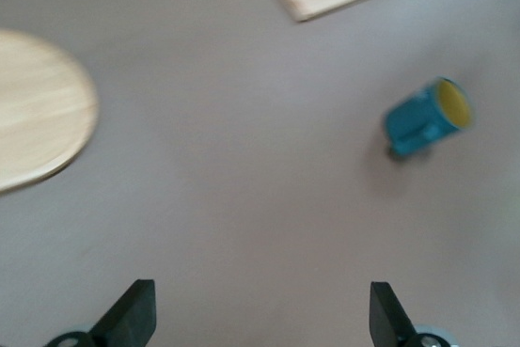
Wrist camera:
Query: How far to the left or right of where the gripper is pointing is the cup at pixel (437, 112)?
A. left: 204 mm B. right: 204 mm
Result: B
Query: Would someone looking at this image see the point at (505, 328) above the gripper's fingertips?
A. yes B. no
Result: B
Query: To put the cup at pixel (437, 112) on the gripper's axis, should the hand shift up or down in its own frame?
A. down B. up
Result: B
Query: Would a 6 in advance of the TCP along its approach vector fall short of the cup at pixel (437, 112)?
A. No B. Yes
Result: B
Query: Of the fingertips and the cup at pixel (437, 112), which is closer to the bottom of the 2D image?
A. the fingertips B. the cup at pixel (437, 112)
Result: A
